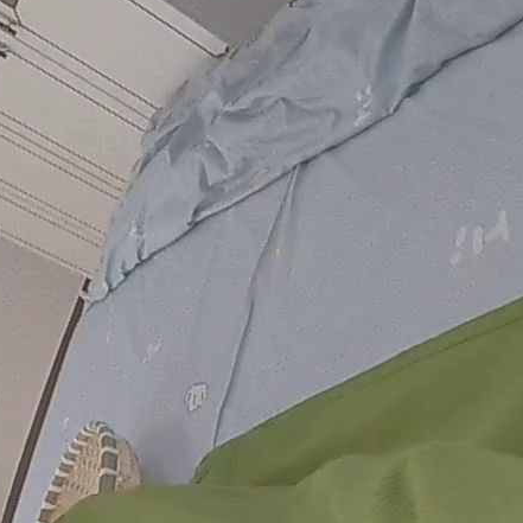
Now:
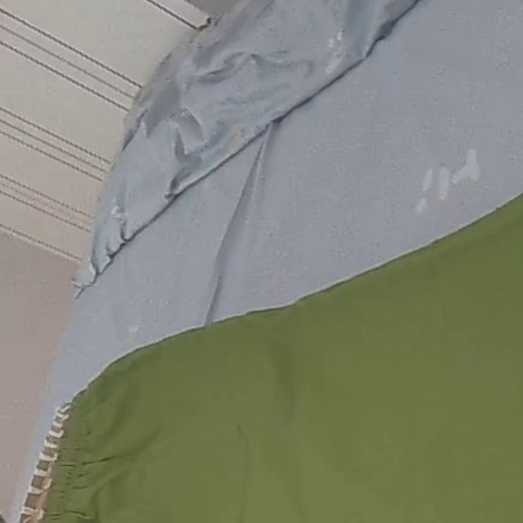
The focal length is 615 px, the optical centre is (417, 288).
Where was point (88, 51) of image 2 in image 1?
[107, 72]
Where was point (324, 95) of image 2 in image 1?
[352, 143]
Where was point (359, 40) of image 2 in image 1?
[388, 96]
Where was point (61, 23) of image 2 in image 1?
[82, 43]
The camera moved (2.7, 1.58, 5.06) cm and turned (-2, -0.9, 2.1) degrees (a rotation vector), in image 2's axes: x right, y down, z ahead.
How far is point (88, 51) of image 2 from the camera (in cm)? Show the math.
Same point in image 1: (107, 72)
Lens distortion: too large to triangulate
Depth by eye ~ 132.1 cm
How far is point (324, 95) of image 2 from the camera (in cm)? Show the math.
Same point in image 1: (352, 143)
Lens distortion: too large to triangulate
Depth by eye ~ 58.8 cm
